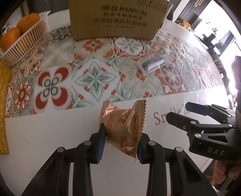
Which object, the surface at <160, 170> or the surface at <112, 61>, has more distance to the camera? The surface at <112, 61>.
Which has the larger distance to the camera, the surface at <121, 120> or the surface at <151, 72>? The surface at <151, 72>.
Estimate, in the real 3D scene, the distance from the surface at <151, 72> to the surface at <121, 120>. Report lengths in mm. 146 millimeters.
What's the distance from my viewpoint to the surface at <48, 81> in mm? 144 millimeters.
